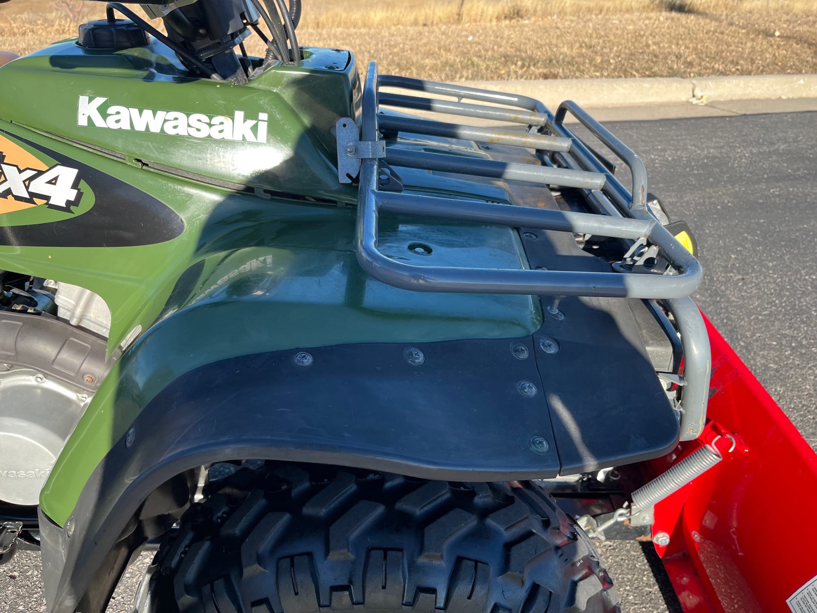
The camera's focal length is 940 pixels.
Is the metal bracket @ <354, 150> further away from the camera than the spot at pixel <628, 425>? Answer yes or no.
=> Yes.
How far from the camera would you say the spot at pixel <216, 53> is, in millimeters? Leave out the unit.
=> 1255
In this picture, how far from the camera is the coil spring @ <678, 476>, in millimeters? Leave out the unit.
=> 1270
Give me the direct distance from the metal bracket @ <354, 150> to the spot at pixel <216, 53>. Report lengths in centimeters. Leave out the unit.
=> 24.1
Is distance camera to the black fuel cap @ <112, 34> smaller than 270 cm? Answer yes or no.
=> Yes.
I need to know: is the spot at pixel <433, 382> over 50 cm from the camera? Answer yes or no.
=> Yes.
